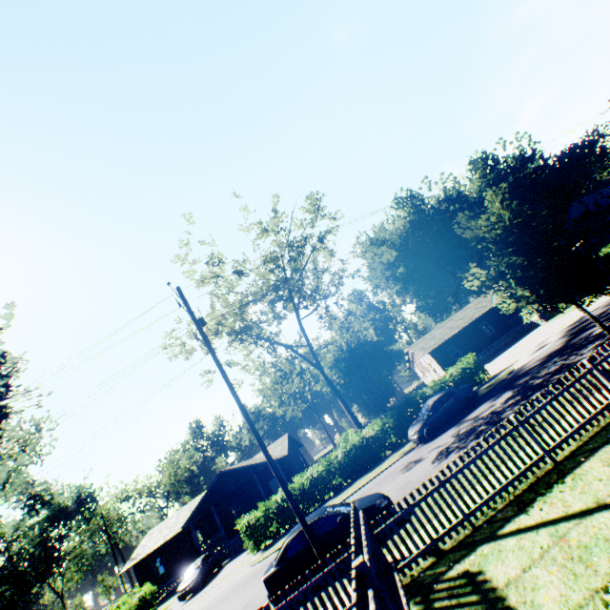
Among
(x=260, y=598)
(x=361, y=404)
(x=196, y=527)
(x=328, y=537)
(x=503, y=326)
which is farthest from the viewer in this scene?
(x=361, y=404)

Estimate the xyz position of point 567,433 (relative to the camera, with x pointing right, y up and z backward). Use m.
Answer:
(6.46, -3.15, -7.50)

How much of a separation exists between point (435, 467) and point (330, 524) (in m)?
5.39

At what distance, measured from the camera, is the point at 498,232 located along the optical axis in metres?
11.5

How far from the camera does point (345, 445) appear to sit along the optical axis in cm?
2255

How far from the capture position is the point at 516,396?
14.4 m

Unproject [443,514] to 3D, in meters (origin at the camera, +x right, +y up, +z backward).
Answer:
(3.32, -5.01, -7.30)

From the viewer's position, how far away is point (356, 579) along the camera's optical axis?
12.6 ft

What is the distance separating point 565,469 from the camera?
6812mm

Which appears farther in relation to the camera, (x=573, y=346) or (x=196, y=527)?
(x=196, y=527)

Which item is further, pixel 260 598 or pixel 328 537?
pixel 260 598

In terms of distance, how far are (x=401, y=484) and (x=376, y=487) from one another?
3027 millimetres

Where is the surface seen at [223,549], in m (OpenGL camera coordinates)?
(-7.68, -23.04, -28.75)

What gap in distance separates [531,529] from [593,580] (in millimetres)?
1783

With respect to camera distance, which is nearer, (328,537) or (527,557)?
(527,557)

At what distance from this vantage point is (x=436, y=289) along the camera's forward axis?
66438 mm

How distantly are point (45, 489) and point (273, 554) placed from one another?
8054 centimetres

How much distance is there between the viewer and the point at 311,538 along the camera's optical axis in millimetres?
9523

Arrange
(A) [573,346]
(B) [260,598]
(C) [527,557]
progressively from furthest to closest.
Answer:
1. (A) [573,346]
2. (B) [260,598]
3. (C) [527,557]

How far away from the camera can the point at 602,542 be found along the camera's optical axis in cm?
457

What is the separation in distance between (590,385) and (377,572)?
708 centimetres

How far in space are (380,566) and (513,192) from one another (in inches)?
2718

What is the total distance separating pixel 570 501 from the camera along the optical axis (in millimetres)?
5797
